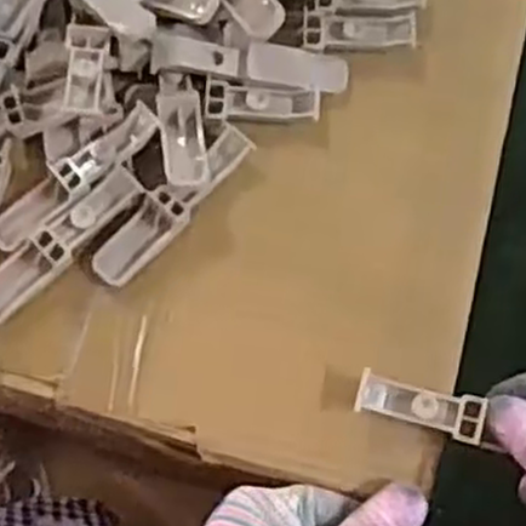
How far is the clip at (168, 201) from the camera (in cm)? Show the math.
Opposite edges: (239, 130), (100, 284)
True size: about 10.3 cm
Apparent size = sqrt((239 - 100)^2 + (284 - 130)^2) = 207 px
Focal length: about 930 px
Distance = focal length * true size / apparent size = 930 * 10.3 / 207 = 46.3 cm
